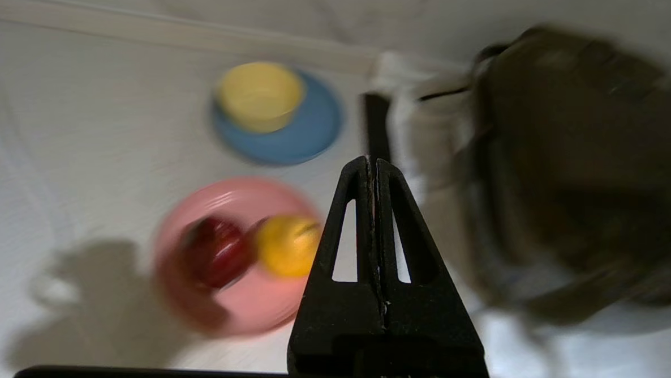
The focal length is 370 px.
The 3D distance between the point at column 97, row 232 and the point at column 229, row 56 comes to 35 cm.
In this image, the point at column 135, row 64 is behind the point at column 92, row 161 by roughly 10 cm.
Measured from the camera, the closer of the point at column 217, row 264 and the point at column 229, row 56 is the point at column 217, row 264.
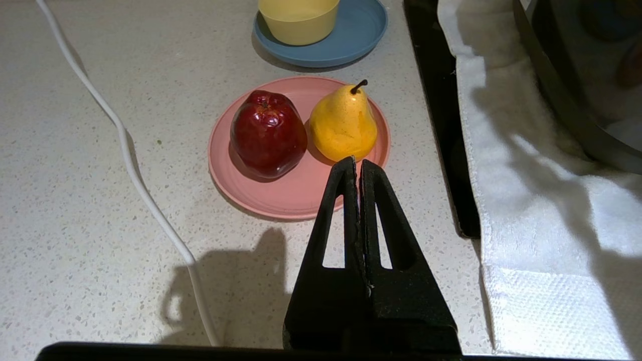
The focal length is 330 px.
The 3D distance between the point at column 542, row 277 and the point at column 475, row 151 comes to 14 cm.
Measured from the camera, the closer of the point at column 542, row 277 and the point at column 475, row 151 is the point at column 542, row 277.
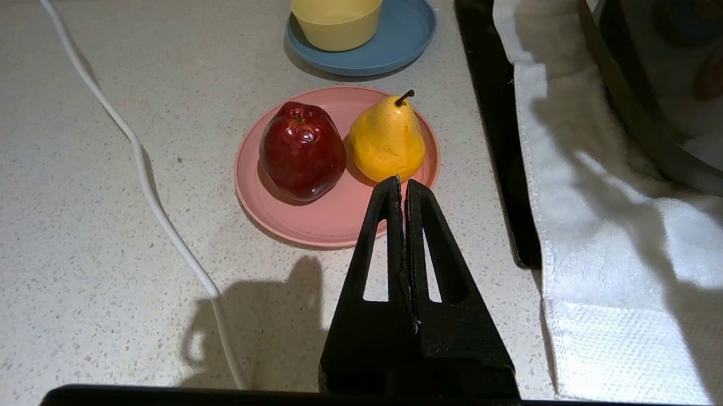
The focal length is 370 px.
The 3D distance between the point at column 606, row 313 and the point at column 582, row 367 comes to 5 cm.
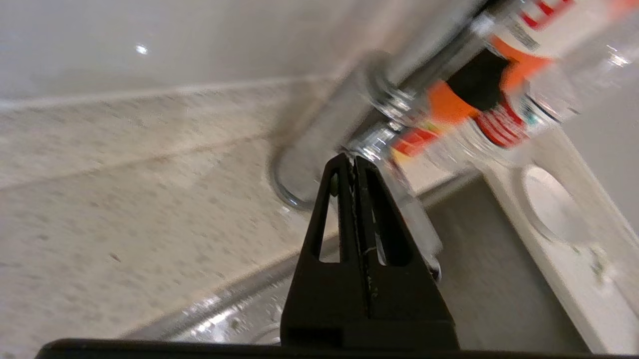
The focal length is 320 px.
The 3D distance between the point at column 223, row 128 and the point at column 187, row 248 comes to 8 cm.
